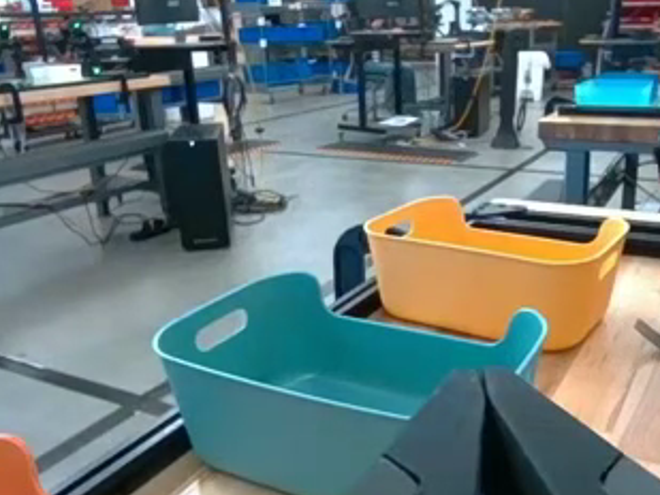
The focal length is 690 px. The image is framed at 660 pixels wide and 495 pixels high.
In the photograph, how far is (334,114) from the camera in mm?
6367

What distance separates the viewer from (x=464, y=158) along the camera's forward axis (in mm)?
5086

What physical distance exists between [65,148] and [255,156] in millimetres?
2257

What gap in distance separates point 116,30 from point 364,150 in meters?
2.100

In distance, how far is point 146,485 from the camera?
1.293ft

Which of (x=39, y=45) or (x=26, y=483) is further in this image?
(x=39, y=45)

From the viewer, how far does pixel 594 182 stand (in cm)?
219.2

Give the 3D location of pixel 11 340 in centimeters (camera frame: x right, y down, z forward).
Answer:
(-120.7, 36.2, 282.2)

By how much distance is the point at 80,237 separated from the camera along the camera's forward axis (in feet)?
13.426

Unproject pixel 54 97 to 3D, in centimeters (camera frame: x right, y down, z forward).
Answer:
(-124.4, -68.7, 340.2)

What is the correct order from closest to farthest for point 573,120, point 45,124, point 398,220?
point 398,220 < point 573,120 < point 45,124

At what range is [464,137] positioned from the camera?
568.1 centimetres

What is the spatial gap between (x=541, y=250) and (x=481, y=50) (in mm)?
5121

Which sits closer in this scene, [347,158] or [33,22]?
[33,22]

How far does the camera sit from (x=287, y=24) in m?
5.864

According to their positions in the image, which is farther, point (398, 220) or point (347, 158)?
point (347, 158)

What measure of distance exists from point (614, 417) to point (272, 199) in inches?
157.38

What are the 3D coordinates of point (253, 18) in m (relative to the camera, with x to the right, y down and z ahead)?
(-0.595, -1.858, 5.839)

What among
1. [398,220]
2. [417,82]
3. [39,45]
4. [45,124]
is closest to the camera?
[398,220]

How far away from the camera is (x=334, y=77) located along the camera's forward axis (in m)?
6.187

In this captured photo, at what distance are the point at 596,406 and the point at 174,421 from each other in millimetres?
265

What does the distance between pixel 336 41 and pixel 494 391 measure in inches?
226.74

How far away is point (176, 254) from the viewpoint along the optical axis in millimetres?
3680
